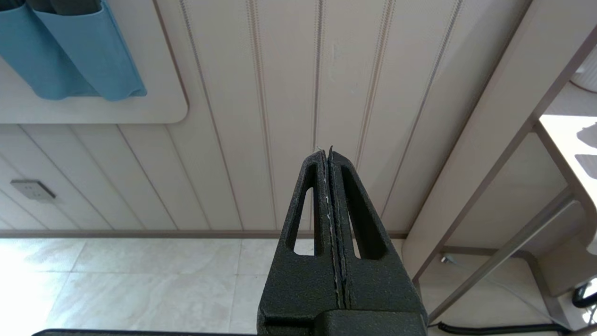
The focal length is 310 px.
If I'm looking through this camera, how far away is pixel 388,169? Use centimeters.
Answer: around 87.8 cm
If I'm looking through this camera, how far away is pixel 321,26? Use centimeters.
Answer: around 57.9 cm
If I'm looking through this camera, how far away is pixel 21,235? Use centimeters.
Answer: around 120.0 cm
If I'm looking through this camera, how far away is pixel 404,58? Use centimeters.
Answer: around 62.3 cm
